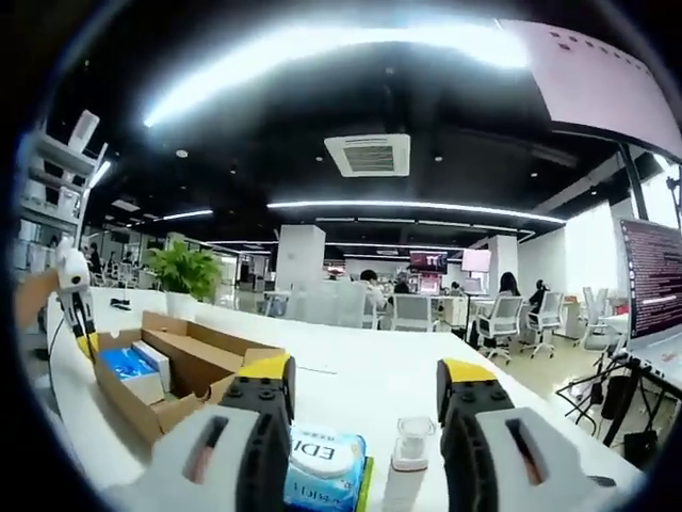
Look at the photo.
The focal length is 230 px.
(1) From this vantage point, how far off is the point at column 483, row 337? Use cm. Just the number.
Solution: 288
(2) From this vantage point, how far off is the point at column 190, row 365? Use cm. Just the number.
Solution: 26
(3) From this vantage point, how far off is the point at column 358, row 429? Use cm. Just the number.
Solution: 28
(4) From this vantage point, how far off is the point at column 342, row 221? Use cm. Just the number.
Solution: 505
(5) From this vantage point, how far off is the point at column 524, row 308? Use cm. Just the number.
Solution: 294
